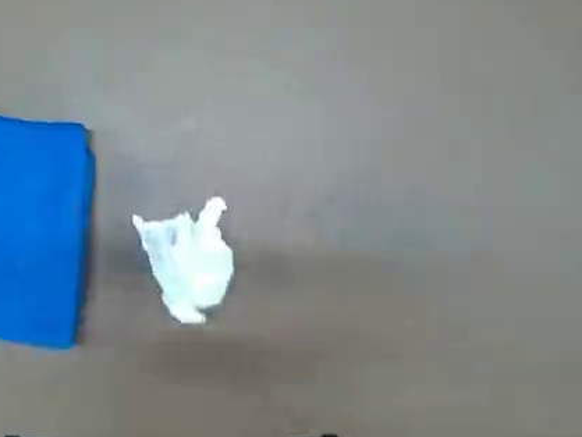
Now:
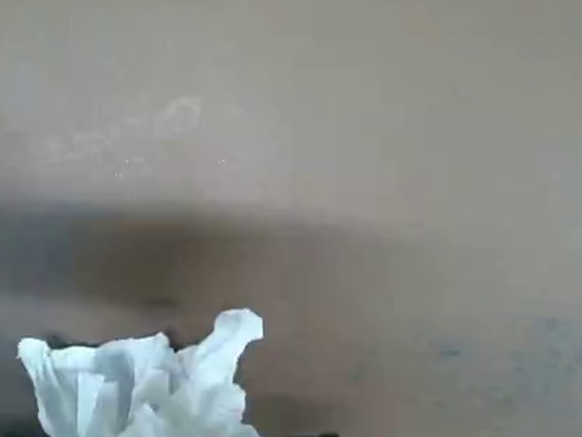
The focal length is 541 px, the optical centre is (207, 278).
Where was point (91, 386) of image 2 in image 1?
[161, 233]
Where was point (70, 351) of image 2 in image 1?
[151, 222]
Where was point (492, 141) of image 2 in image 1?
[317, 117]
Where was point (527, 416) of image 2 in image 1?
[352, 237]
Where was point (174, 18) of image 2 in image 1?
[180, 85]
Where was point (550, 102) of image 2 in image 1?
[341, 98]
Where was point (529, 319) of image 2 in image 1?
[346, 192]
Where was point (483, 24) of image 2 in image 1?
[307, 70]
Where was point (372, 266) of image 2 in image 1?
[273, 176]
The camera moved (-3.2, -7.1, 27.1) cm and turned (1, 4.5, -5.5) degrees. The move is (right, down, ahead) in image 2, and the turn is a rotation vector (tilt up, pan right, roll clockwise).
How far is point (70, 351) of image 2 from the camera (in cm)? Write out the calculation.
In image 1: (151, 222)
Lens distortion: small
With the camera's turn undone = (151, 222) rotated by (-1, -4.5, 5.5) degrees = (113, 224)
Parallax in y = 224 − 351 = -127 px
Pixels from centre = 224 − 278 = -54 px
Depth = (focal length × move down − pixels from centre × move ahead) ÷ parallax = (541 × (-7.1) − (-54) × 27.1) ÷ (-127) = (-3841.1 − (-1463.4)) ÷ (-127) = -2377.7 ÷ (-127) = 18.7 cm
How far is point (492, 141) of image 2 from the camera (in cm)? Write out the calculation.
In image 1: (317, 117)
Lens distortion: small
With the camera's turn undone = (317, 117) rotated by (-1, -4.5, 5.5) degrees = (287, 138)
Parallax in x = 287 − 492 = -205 px
Pixels from centre = 287 − 207 = 80 px
Depth = (focal length × move right − pixels from centre × move ahead) ÷ parallax = (541 × (-3.2) − 80 × 27.1) ÷ (-205) = (-1731.2 − 2168) ÷ (-205) = -3899.2 ÷ (-205) = 19.0 cm
